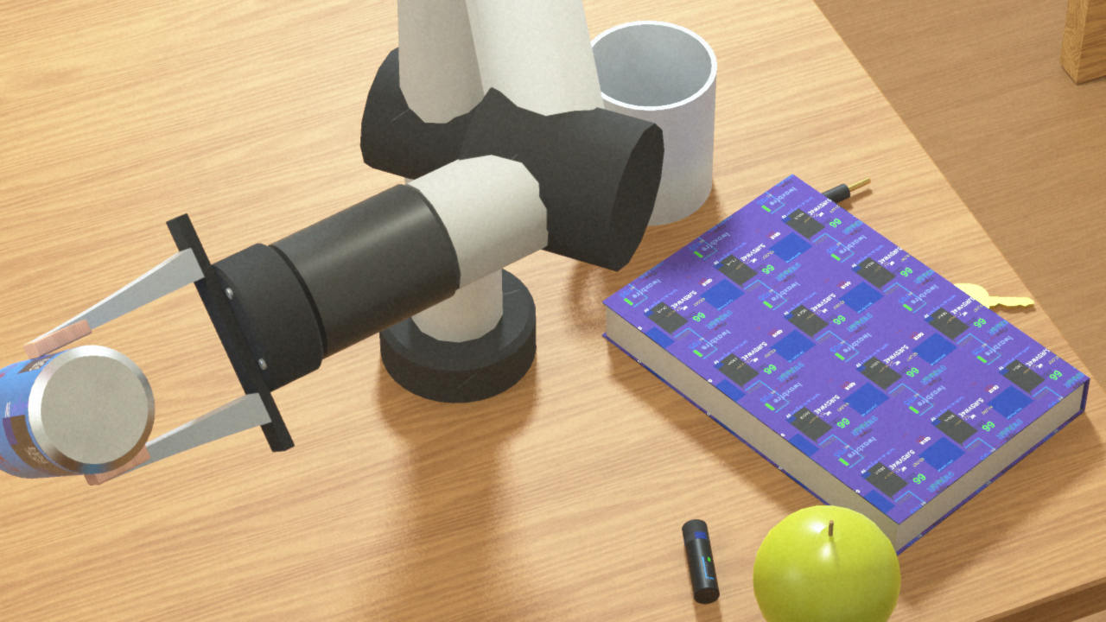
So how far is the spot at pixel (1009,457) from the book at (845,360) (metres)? 0.11
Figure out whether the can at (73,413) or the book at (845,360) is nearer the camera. can
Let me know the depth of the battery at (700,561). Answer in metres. 1.73
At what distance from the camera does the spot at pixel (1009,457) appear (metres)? 1.80
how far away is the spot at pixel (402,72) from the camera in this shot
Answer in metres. 1.70
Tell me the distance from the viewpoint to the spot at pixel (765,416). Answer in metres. 1.79
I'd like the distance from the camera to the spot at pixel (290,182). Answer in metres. 1.97
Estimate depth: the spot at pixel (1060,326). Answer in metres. 3.20
